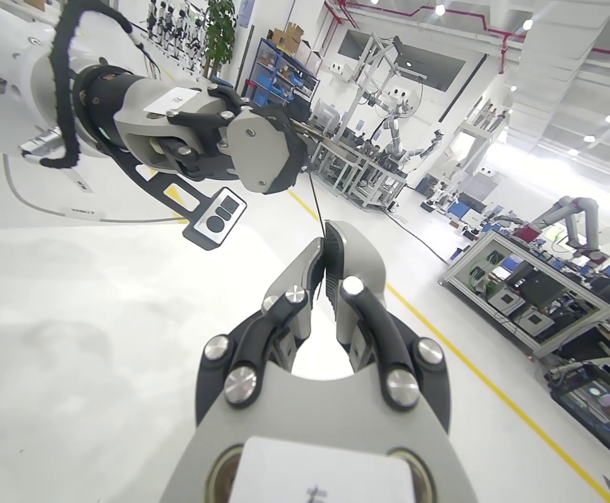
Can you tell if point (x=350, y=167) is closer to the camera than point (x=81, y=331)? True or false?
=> false
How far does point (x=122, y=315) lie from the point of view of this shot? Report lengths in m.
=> 0.30
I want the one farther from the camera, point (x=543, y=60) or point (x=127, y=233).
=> point (x=543, y=60)
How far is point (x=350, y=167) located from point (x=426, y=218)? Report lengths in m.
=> 2.89
